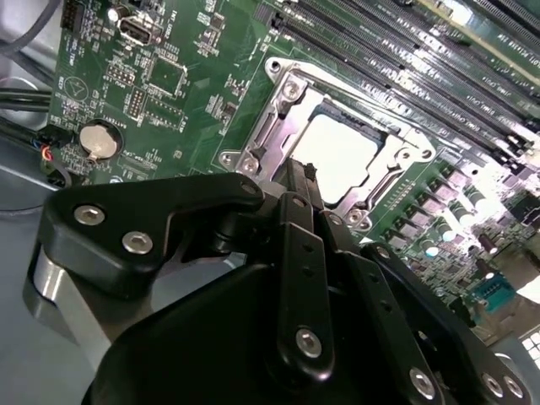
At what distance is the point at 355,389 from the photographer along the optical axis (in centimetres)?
6.7

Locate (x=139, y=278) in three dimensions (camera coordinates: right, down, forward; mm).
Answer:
(-27, 16, 69)

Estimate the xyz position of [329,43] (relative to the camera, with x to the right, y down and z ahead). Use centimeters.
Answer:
(2.7, -7.2, 15.1)

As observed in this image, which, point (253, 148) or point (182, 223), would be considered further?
point (253, 148)

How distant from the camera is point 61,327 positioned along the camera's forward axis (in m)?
0.077

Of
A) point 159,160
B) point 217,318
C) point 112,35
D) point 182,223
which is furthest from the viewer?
point 159,160

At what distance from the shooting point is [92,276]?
0.226 feet

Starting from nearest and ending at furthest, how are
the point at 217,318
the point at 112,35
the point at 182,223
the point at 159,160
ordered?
the point at 217,318 → the point at 182,223 → the point at 112,35 → the point at 159,160

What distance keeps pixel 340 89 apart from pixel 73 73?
134mm

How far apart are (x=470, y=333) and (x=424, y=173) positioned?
112mm

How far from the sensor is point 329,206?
0.639 ft

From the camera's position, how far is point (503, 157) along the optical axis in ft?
0.564

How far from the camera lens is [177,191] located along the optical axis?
9.3 cm

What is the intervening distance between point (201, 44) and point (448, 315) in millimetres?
149

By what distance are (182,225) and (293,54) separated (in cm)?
10.6

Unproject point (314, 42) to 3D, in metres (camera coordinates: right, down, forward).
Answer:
(0.020, -0.072, 0.151)

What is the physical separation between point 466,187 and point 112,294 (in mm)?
193

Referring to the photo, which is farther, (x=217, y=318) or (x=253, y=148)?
(x=253, y=148)

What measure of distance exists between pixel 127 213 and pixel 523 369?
24.3 centimetres

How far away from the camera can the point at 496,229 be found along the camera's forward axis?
0.207 metres

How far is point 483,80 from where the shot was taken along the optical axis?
0.157 m

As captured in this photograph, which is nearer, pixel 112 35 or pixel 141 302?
pixel 141 302

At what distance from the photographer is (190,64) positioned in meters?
0.162
